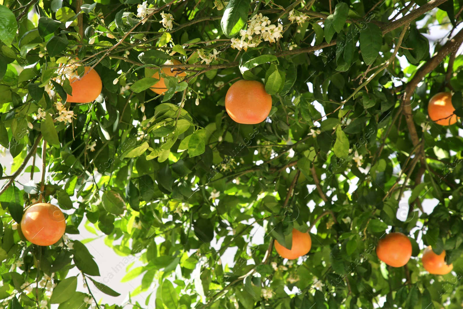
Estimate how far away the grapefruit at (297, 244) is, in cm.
383.4
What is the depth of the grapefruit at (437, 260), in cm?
397.8
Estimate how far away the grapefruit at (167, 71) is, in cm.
356.9
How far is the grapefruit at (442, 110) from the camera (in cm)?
395.0
